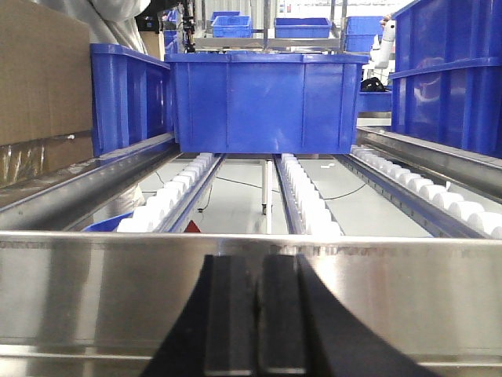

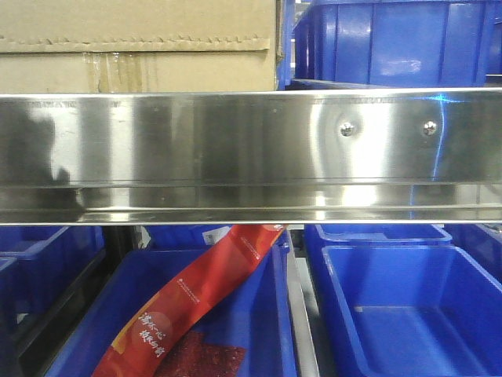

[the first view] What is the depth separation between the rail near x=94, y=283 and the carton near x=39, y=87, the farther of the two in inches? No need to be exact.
9 inches, approximately.
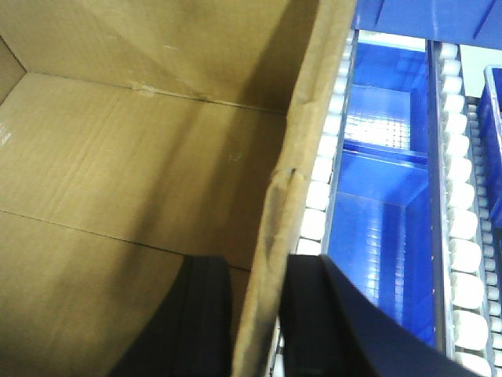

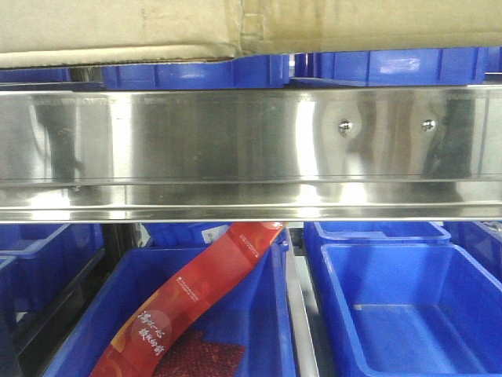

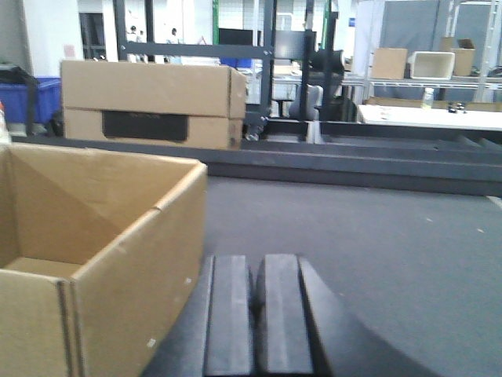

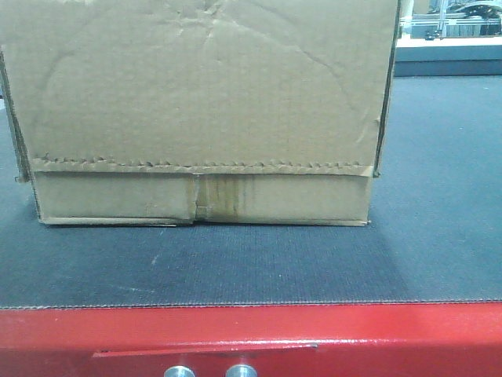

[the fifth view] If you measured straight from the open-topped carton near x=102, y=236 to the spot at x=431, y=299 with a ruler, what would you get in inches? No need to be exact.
roughly 20 inches
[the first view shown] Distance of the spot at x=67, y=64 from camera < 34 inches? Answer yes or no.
yes
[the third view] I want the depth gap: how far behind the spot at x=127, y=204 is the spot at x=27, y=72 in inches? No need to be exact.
Roughly 3 inches farther from the camera.
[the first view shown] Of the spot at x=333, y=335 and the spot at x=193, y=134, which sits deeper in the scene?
It's the spot at x=193, y=134.
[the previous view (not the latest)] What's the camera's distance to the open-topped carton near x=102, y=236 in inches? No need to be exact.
24 inches.
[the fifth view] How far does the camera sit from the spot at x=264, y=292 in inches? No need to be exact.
I'd estimate 3 inches.
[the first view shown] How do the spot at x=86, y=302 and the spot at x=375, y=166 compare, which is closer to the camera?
I'd say the spot at x=86, y=302.
